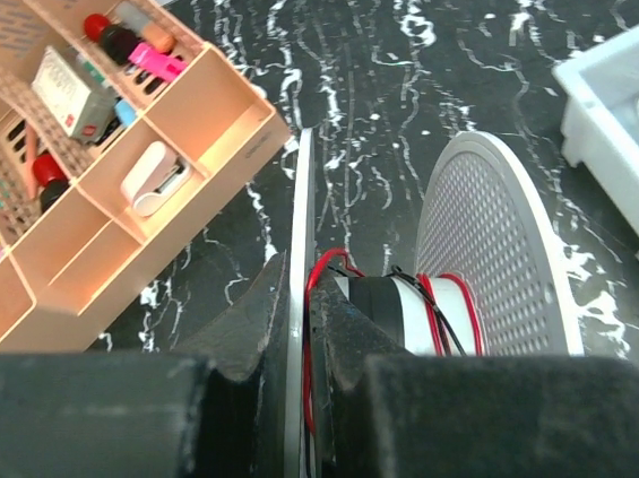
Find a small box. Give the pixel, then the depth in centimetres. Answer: (68,94), 51.4 centimetres
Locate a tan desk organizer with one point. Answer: (209,116)
